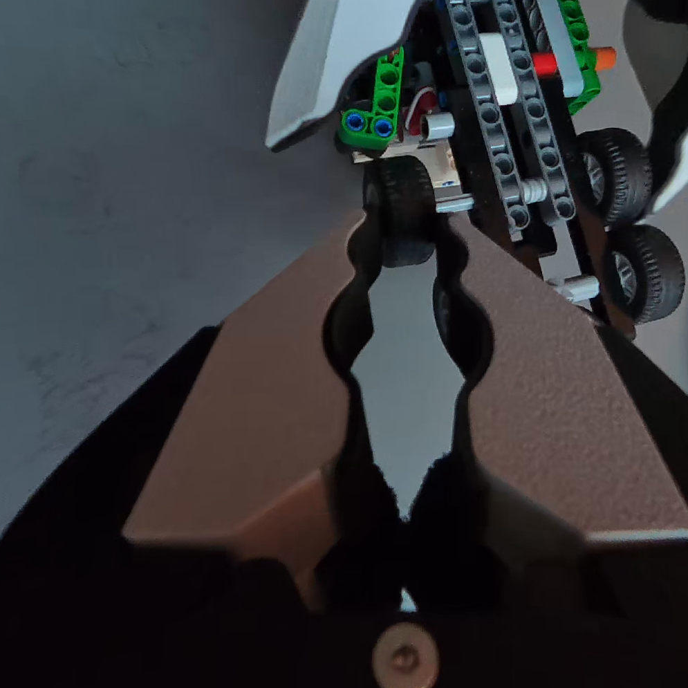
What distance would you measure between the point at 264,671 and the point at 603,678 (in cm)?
3.0

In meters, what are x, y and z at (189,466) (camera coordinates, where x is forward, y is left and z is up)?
(0.077, 0.019, -0.015)

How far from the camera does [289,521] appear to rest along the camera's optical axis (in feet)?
0.23

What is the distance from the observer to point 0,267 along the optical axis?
0.692 ft

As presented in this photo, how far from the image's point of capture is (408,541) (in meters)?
0.22

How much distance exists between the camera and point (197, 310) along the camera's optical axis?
0.722 ft

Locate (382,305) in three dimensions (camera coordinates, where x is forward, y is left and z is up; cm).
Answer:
(23.2, -1.8, 1.8)

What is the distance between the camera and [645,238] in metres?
0.15

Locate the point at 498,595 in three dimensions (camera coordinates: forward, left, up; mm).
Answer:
(212, -59, -90)

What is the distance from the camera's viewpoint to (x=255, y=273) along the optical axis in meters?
0.23

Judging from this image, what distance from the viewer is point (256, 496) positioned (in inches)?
2.85

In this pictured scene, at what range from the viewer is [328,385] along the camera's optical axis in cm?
8.6

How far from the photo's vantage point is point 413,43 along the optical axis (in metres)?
0.17
